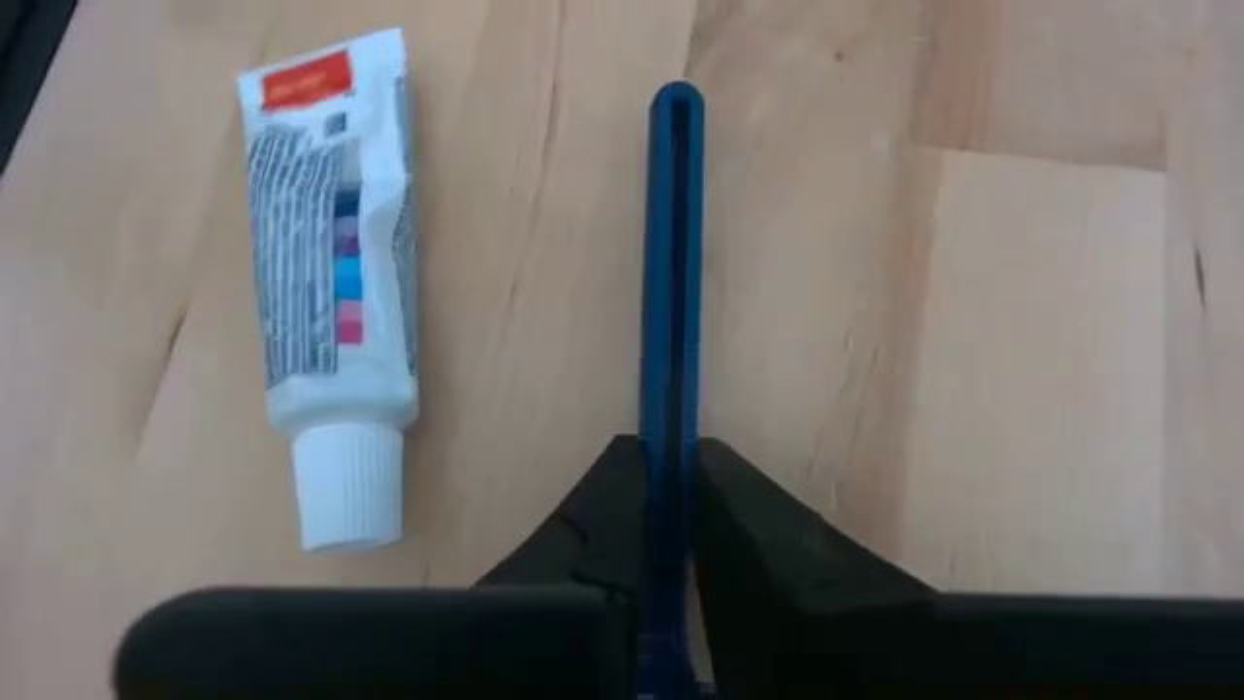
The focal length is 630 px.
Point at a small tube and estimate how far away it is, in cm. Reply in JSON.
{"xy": [321, 98], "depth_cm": 10.8}
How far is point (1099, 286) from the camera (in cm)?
10.6
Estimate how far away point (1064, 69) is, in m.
0.115
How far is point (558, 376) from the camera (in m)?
0.111
